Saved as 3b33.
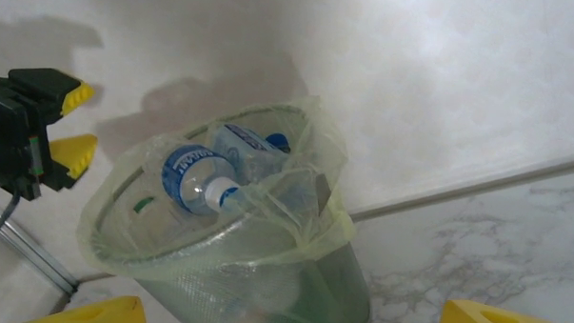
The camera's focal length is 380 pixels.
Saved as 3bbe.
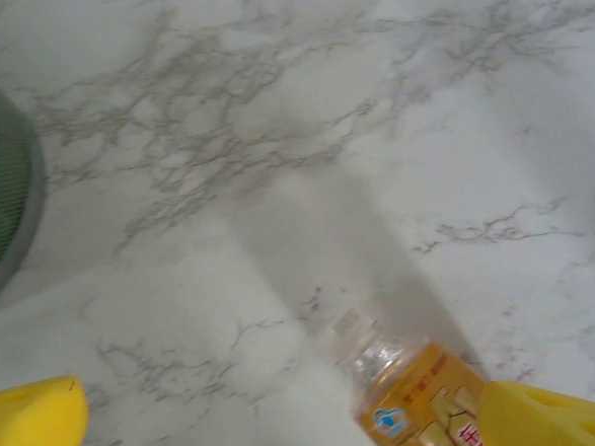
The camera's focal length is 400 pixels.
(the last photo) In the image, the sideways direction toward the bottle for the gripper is right.
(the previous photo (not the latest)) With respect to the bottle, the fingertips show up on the right side of the frame.
